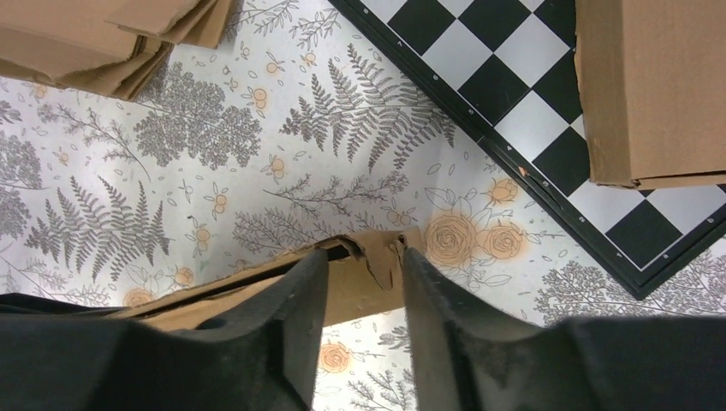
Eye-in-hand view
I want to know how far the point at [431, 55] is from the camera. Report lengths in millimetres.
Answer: Maybe 263 millimetres.
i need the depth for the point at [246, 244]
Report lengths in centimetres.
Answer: Its depth is about 32.1 centimetres.
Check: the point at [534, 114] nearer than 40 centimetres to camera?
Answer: Yes.
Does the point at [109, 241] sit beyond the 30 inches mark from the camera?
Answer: No.
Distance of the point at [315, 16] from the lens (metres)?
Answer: That's 0.294 metres.
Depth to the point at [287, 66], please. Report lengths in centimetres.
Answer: 30.2 centimetres from the camera.
